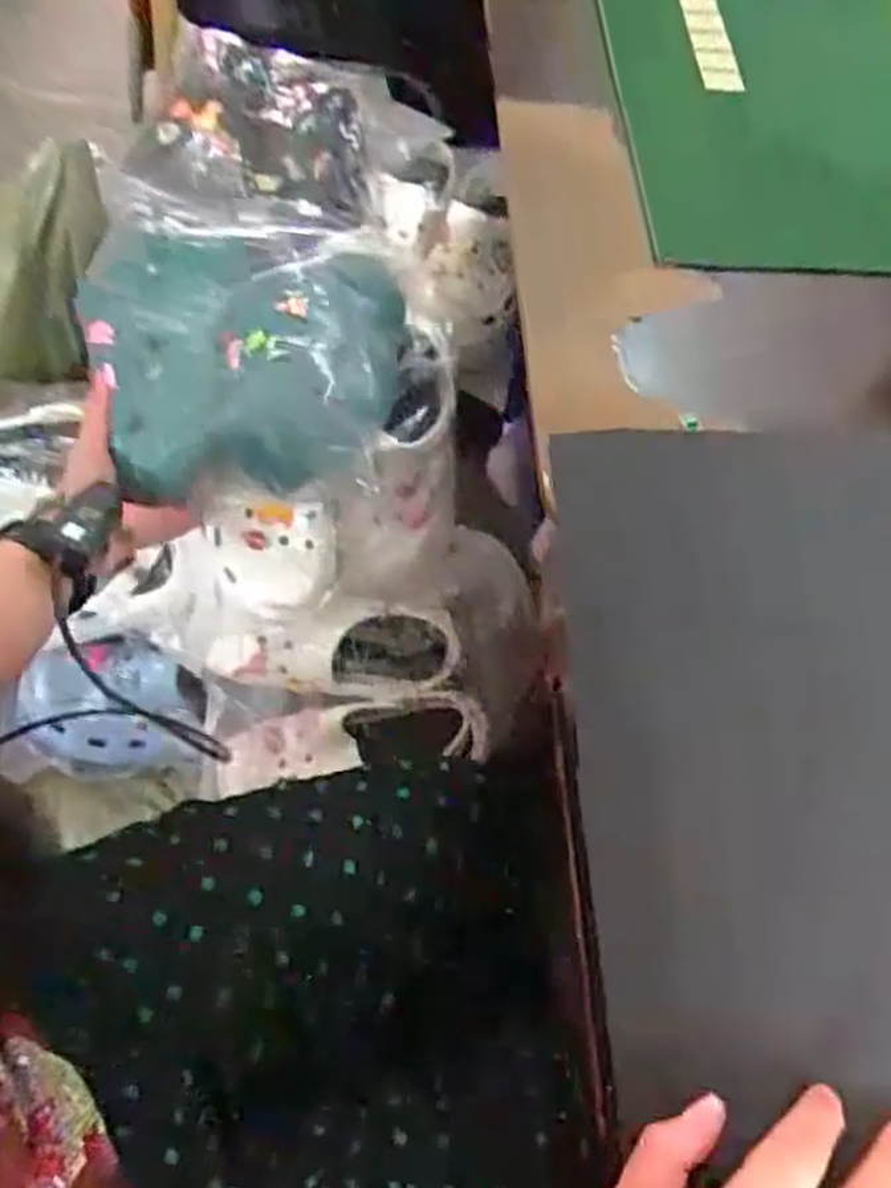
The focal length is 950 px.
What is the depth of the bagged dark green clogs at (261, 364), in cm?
71.4
